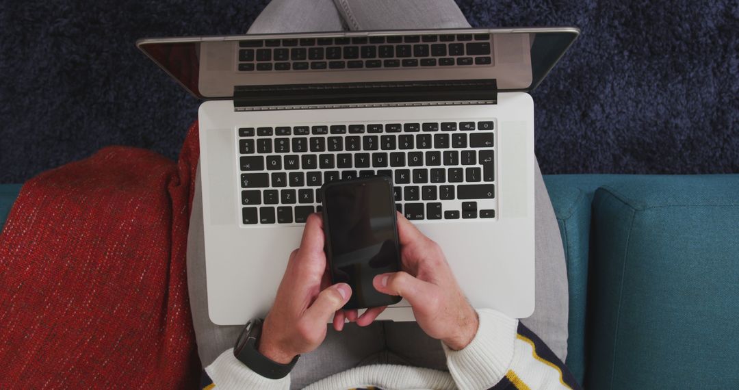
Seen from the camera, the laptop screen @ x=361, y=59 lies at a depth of 24.2 inches.
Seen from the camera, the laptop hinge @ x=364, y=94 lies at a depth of 25.4 inches.
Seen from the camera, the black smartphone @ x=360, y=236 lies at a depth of 24.7 inches.
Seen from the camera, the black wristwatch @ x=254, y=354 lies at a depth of 25.1 inches.
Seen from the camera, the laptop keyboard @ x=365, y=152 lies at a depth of 25.7 inches.
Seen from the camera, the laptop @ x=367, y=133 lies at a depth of 25.6 inches.
